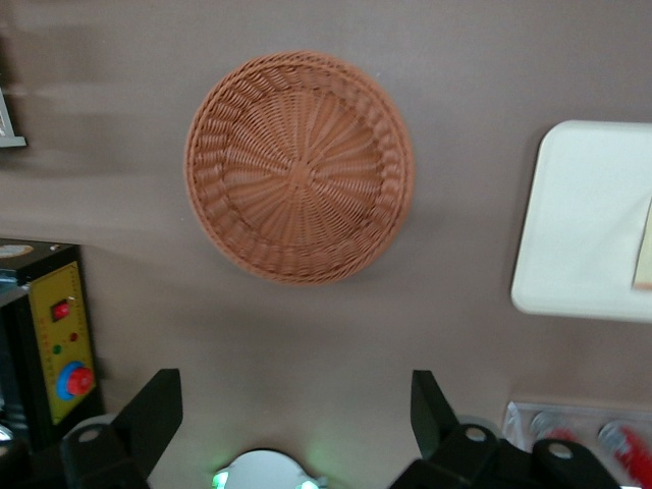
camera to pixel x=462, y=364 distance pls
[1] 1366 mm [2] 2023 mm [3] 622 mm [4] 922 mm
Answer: 3
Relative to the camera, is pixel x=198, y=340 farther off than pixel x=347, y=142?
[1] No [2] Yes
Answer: 2
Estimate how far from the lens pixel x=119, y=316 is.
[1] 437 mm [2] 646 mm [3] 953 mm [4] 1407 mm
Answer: 2
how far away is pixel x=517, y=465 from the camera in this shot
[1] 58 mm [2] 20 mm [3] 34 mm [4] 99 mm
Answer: 4
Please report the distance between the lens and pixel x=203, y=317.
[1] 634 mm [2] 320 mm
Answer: 1
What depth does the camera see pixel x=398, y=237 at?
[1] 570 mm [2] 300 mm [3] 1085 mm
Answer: 1
